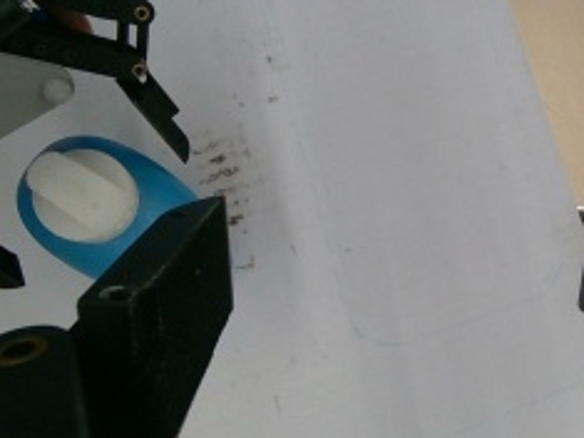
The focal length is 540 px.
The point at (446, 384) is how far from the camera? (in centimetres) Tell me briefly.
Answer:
The camera is separated from the point at (446, 384) by 38.6 cm.
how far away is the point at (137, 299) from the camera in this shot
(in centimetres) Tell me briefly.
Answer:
The range from the camera to the point at (137, 299) is 7.1 cm.
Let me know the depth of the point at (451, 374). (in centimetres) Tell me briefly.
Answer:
The depth of the point at (451, 374) is 38.7 cm.
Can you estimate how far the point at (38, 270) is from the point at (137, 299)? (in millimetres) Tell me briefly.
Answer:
Going straight from the point at (137, 299) to the point at (38, 270) covers 342 mm.
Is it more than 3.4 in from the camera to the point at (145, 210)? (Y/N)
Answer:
Y
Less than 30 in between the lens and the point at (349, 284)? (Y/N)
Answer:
Y
